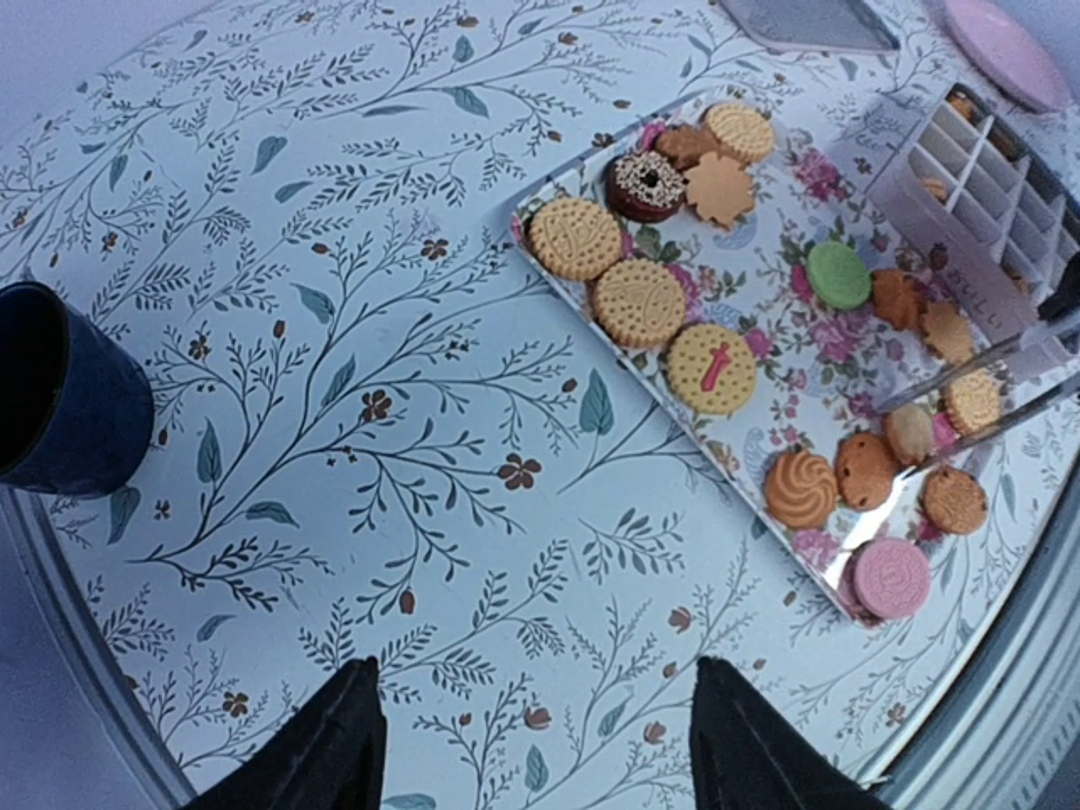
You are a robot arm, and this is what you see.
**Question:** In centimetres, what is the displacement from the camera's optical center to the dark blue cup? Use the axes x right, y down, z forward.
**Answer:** -18.9, 0.3, 17.5

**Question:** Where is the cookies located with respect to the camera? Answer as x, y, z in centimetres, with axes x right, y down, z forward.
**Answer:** 5.3, -4.8, 28.3

